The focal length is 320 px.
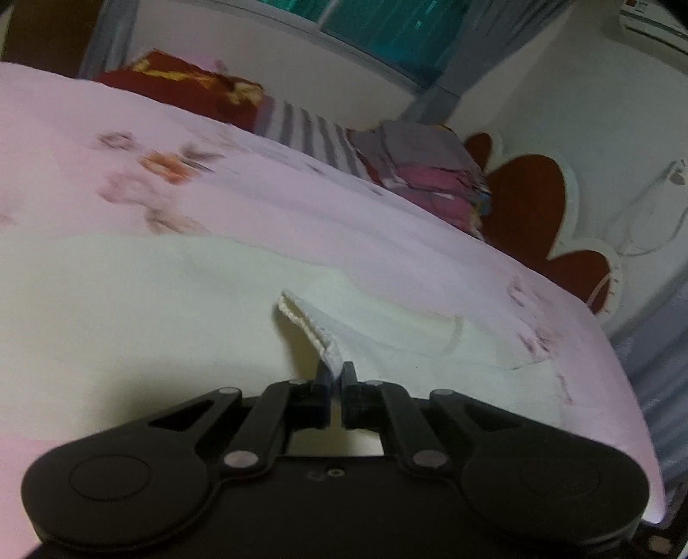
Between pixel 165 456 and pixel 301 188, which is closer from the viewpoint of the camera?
pixel 165 456

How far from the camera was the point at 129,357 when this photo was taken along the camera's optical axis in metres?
0.137

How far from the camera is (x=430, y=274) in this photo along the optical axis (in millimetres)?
367

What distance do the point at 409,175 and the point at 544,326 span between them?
95.8 cm

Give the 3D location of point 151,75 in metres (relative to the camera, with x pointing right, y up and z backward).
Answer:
(-0.633, 0.731, -0.750)

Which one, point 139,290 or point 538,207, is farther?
point 538,207

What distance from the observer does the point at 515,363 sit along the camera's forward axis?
0.349m

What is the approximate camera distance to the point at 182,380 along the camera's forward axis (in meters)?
0.146

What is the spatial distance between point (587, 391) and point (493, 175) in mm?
1397

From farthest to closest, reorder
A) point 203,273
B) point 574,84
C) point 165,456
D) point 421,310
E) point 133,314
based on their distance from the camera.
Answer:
1. point 574,84
2. point 421,310
3. point 203,273
4. point 133,314
5. point 165,456

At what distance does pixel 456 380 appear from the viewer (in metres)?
0.254

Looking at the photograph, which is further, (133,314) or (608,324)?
(608,324)

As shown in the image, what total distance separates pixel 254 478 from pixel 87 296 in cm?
15.7

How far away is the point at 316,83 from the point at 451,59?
773 mm

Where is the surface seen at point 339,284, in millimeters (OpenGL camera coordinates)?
(0, 7, -265)

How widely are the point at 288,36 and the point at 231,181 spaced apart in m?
1.573

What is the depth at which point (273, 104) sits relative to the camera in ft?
4.481

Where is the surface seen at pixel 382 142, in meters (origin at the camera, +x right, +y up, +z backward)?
(0.207, 0.740, -1.453)

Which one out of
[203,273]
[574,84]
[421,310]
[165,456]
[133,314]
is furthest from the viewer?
[574,84]

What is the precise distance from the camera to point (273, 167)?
0.334 metres

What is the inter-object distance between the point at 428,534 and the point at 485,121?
220.7cm

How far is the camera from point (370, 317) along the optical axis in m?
0.259

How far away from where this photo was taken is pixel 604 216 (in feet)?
3.206
